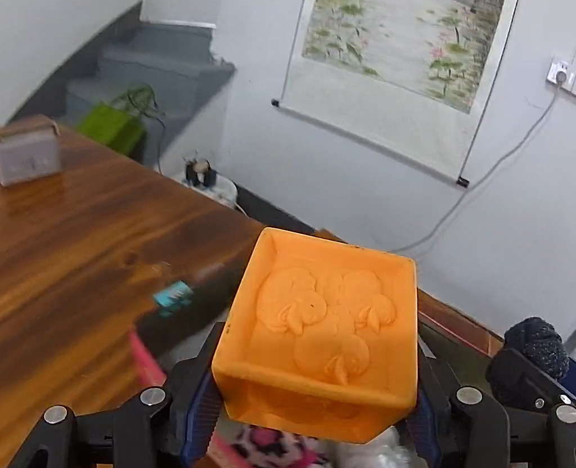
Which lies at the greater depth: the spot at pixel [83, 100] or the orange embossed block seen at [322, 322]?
the spot at pixel [83, 100]
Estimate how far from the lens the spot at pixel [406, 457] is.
approximately 172 millimeters
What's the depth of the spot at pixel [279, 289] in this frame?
approximately 100 millimeters
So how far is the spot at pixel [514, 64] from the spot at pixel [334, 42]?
approximately 616 millimeters
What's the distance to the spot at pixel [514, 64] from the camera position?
approximately 776 millimeters
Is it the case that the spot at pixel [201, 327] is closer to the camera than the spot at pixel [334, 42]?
yep
